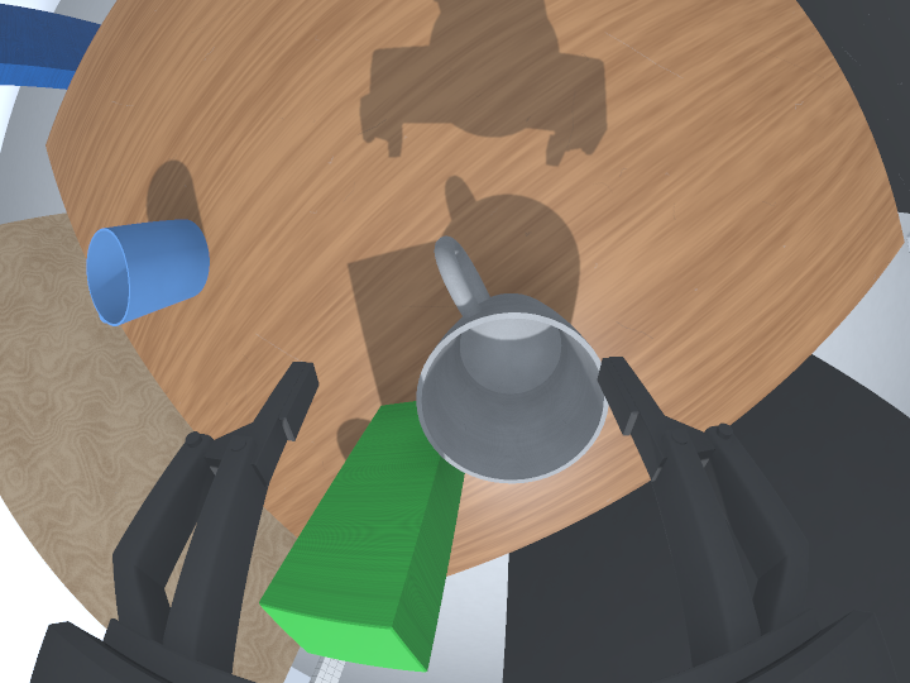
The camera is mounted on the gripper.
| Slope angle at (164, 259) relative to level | 90° |
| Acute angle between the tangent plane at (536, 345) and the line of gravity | 90° |
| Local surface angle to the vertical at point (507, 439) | 6° |
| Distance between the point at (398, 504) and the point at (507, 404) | 113 millimetres |
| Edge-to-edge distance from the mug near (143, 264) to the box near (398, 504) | 194 millimetres |
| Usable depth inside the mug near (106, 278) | 84 millimetres |
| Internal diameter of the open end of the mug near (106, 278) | 72 millimetres |
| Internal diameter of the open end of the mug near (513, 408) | 88 millimetres |
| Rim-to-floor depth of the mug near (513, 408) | 87 millimetres |
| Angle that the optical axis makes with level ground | 70° |
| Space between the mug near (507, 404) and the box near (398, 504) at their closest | 9 millimetres |
